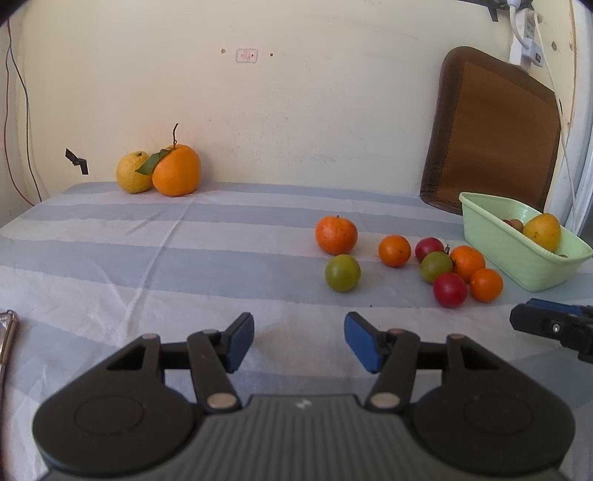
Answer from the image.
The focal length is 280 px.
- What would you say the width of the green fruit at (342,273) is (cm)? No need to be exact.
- Looks like 3 centimetres.
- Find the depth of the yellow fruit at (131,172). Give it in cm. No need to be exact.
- It's about 35 centimetres away.
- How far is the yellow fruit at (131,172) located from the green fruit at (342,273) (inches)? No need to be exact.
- Roughly 14 inches.
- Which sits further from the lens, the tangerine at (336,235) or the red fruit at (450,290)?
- The tangerine is farther.
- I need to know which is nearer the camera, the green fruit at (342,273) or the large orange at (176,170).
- The green fruit is closer.
